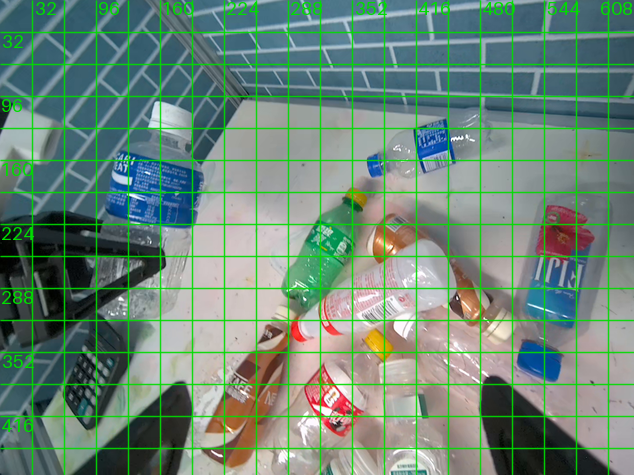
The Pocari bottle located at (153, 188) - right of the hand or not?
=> no
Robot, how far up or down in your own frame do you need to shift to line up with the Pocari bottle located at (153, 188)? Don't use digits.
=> two centimetres up
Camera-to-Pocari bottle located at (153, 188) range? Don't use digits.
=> twenty centimetres
